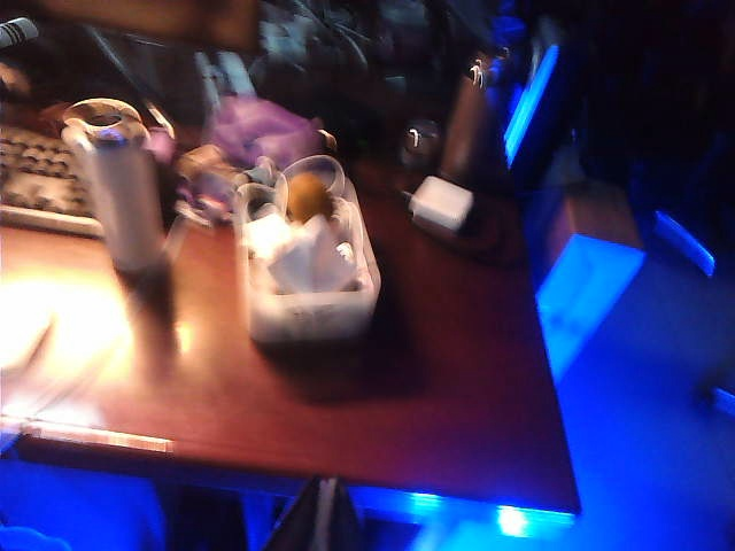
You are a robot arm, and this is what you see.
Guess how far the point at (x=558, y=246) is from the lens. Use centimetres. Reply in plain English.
The picture puts the point at (x=558, y=246) at a depth of 85.8 centimeters.

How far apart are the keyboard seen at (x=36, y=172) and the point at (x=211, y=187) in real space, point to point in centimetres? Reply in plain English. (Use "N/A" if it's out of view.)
The actual distance between the keyboard seen at (x=36, y=172) and the point at (x=211, y=187) is close to 22.3 centimeters.

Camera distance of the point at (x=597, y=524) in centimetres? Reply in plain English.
The point at (x=597, y=524) sits 136.7 centimeters from the camera.

